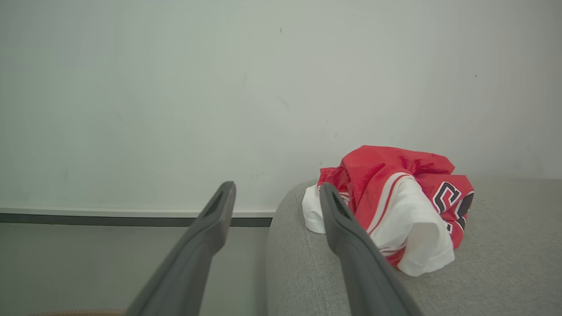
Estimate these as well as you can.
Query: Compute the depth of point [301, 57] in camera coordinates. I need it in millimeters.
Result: It's about 518 millimeters away.
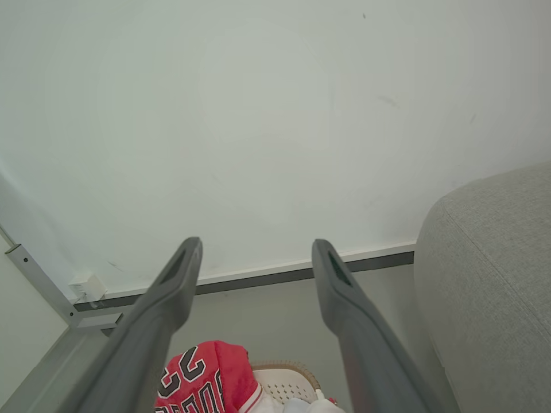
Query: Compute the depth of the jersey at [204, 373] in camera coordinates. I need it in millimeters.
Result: It's about 442 millimeters away.
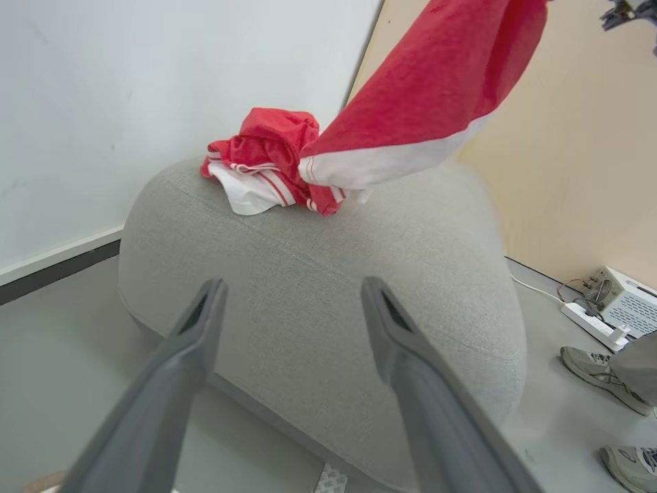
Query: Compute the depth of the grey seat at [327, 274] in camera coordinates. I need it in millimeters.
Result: It's about 385 millimeters away.
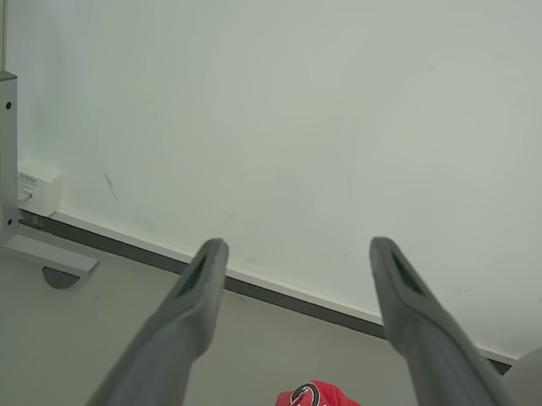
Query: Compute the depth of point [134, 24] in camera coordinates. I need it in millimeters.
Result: It's about 642 millimeters away.
